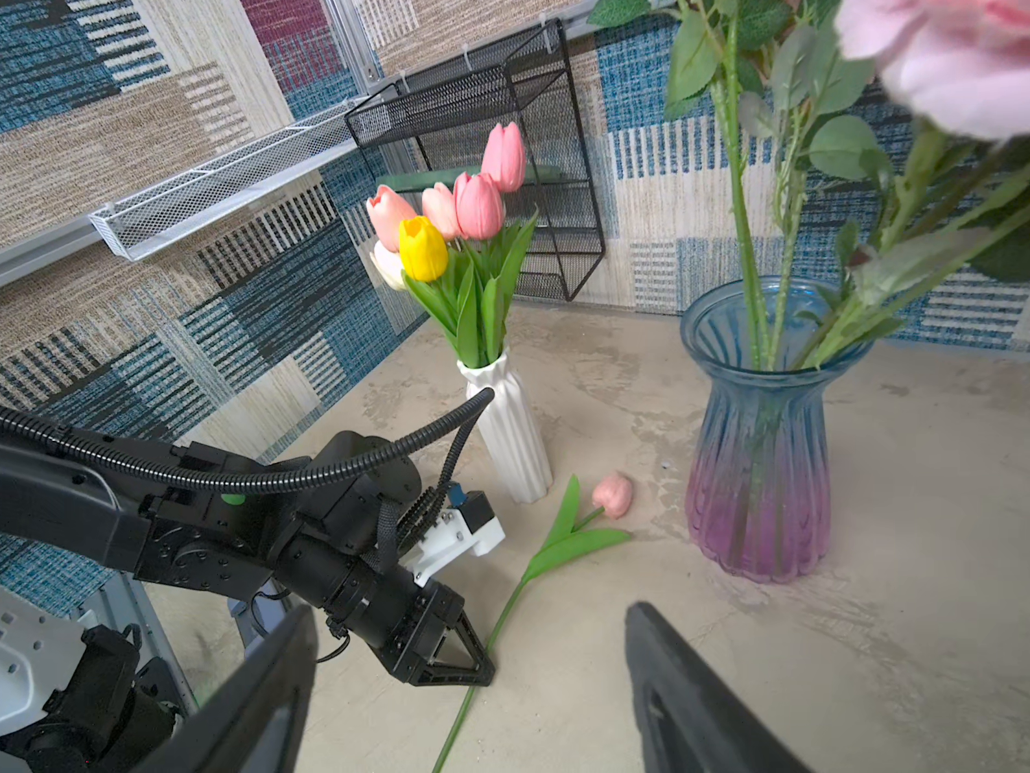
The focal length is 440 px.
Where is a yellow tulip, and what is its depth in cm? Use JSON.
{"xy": [424, 255], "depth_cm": 31.0}
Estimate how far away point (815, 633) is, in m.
0.337
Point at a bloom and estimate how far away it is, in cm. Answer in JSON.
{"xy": [973, 55], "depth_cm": 8.4}
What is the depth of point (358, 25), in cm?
74.1
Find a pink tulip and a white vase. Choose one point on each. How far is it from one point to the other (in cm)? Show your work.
Pink tulip: pixel (476, 196), depth ≈ 31.5 cm
White vase: pixel (507, 423), depth ≈ 44.0 cm
Difference in the image plane ≈ 16.5 cm
Depth difference = 44.0 - 31.5 = 12.5 cm
Straight-line distance = √(difference in the image plane² + depth difference²) = √(16.5² + 12.5²) = 20.7 cm
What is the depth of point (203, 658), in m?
0.501
